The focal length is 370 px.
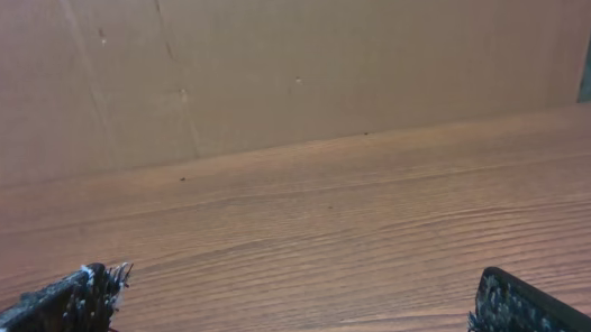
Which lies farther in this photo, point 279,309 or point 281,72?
point 281,72

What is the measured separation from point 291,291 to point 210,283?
0.279 ft

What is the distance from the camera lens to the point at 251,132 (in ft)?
2.064

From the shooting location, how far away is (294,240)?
40.3 cm

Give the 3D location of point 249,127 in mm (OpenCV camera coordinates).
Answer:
(-78, -67, 625)

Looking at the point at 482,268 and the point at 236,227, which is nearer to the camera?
the point at 482,268

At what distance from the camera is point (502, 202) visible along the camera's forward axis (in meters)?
0.399

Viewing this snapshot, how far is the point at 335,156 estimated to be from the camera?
56.5 centimetres

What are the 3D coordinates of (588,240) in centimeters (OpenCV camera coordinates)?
(26.9, 6.9, 33.0)

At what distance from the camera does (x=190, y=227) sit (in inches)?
18.11

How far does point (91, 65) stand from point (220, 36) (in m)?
0.215

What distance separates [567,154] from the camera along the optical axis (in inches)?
18.14

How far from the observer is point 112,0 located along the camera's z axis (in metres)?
0.535

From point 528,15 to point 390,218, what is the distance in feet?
1.332

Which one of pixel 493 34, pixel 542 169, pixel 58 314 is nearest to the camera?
pixel 58 314

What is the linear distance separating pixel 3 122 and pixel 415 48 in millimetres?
698

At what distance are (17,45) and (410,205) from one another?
0.631 m

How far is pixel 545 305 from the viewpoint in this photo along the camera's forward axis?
72mm

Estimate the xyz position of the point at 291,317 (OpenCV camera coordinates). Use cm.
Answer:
(-0.3, 12.9, 31.5)

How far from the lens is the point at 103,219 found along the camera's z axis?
1.683 feet

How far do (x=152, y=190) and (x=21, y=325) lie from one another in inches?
20.95

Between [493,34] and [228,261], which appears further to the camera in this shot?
[493,34]

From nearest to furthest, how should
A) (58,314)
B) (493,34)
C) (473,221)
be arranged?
1. (58,314)
2. (473,221)
3. (493,34)
